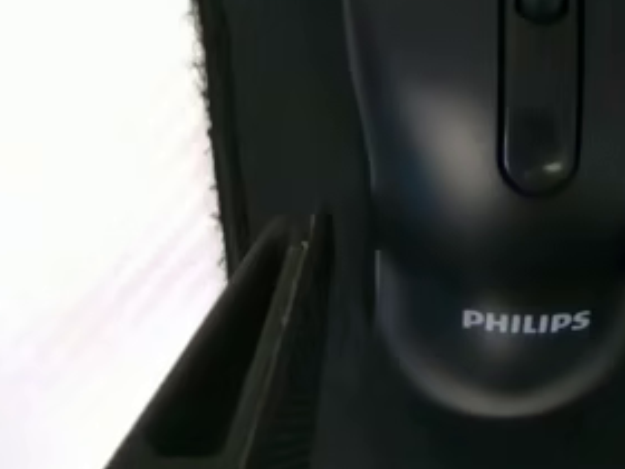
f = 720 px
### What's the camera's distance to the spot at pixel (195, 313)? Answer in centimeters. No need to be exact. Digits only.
16

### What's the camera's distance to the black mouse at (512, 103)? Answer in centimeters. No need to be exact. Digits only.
10

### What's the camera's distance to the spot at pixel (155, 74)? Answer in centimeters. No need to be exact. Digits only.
14

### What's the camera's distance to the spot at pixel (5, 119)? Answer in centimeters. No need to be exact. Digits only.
15

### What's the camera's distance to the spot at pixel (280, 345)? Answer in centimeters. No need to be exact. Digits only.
10

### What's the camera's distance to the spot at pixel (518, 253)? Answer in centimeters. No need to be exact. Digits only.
10

